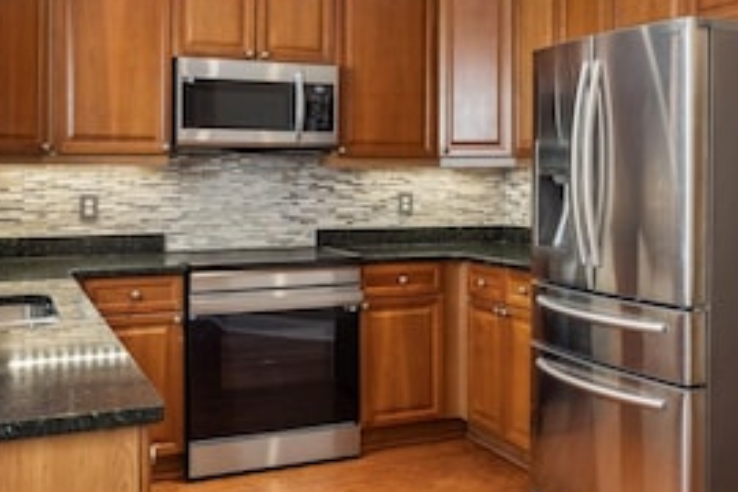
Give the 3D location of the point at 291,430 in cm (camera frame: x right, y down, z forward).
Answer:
(-33, 80, 407)

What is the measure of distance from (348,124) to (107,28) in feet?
3.83

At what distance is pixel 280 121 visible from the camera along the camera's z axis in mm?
4219

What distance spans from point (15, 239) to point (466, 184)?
7.52ft

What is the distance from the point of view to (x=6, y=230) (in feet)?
13.8

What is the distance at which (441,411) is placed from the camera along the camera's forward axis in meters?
4.38

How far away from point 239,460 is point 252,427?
146mm

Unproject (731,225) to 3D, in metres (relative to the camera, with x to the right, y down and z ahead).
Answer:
(1.14, -0.07, 2.77)

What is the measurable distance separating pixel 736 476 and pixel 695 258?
72 cm

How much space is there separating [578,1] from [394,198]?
151cm

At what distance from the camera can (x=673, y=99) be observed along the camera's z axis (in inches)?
108

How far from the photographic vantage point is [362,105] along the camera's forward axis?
4.45m

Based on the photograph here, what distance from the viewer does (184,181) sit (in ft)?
14.7

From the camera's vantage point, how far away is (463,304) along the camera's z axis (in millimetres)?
4312

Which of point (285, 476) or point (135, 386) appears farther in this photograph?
point (285, 476)

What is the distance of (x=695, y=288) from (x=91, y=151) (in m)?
2.60

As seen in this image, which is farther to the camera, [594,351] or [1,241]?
[1,241]

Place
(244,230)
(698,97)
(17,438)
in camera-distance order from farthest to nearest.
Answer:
(244,230) → (698,97) → (17,438)

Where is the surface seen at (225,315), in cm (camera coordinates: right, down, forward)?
(-59, 29, 392)

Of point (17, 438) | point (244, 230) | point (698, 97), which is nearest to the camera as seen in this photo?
point (17, 438)

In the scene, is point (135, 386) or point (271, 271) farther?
point (271, 271)

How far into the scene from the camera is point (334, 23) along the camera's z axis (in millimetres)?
4375

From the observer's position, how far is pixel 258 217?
15.1 feet
